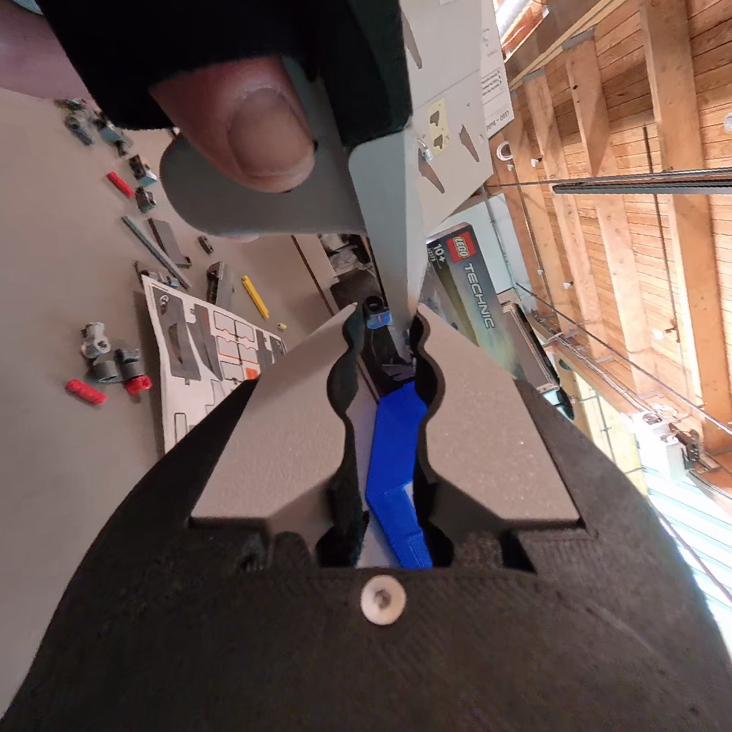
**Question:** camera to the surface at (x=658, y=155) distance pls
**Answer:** 329.0 cm

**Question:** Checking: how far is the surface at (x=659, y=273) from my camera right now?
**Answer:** 401.3 cm

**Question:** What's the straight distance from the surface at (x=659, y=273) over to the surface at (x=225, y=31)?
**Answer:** 532.8 cm

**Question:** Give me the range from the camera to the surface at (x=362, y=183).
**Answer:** 8.2 cm

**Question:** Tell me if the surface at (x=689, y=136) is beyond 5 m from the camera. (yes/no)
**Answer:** No

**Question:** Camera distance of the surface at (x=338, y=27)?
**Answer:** 6.0 cm

